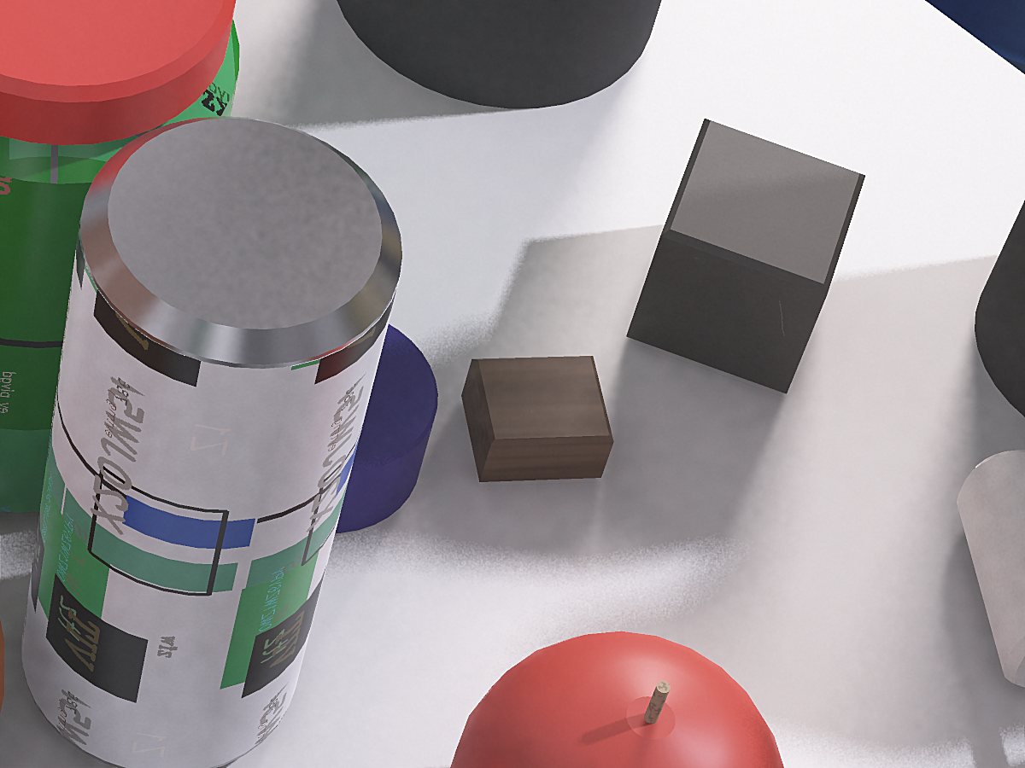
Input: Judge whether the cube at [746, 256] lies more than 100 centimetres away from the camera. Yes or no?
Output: no
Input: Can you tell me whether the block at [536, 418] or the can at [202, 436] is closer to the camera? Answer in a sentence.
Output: In this photo, of the block at [536, 418] and the can at [202, 436], the one closer to the camera is the can.
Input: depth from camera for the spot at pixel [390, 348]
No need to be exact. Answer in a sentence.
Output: Relative to the camera, the spot at pixel [390, 348] sits at a depth of 70 centimetres.
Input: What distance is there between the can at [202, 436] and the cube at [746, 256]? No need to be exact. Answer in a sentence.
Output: The distance separating the can at [202, 436] and the cube at [746, 256] is roughly 18 centimetres.
